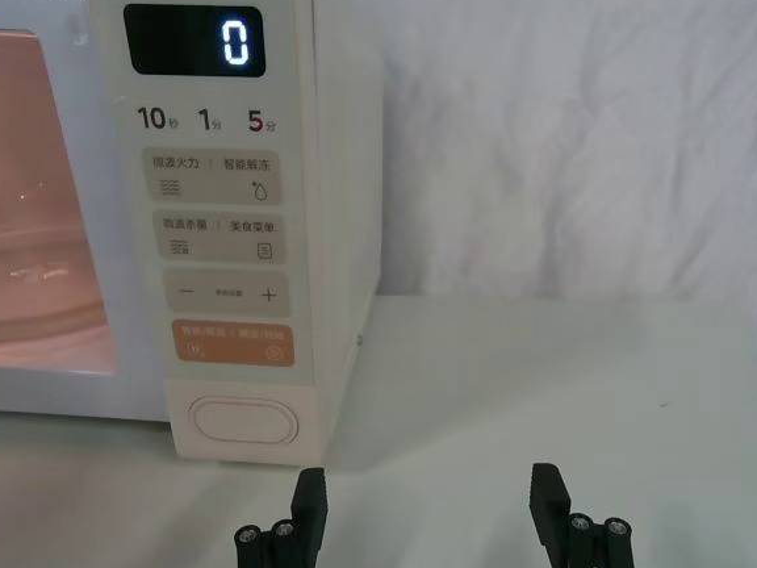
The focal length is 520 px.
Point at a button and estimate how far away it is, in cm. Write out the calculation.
Position in the image: (243, 420)
Edges: (190, 418), (297, 424)
Span in pixels = sqrt((297 - 190)**2 + (424 - 418)**2) = 107 px
Real span ~ 5.6 cm
Distance from the camera = focal length * real span / span in pixels = 520 * 5.6 / 107 = 27.2 cm
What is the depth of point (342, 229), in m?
0.29
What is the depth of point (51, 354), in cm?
31.5
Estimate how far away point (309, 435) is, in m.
0.27
